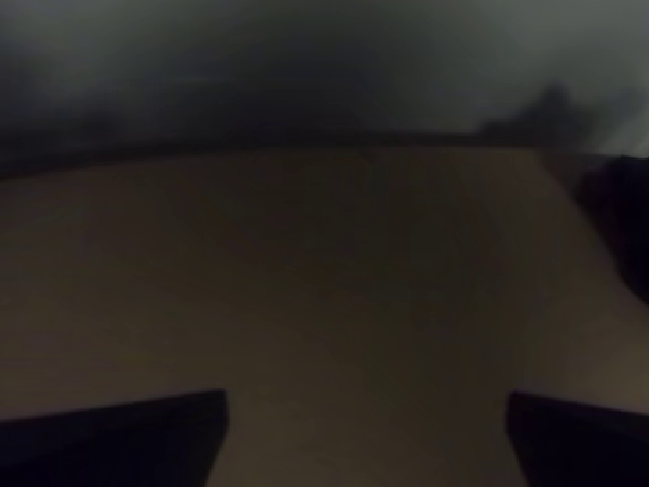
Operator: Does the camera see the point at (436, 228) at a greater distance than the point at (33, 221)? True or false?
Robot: True.
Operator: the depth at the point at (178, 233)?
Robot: 0.432m.
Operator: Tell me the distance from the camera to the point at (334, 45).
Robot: 0.583m.
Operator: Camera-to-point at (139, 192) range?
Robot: 0.451m.
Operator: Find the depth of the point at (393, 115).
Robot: 0.728m.
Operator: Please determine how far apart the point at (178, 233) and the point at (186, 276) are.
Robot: 0.049m.
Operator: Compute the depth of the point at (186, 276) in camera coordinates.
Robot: 0.405m.
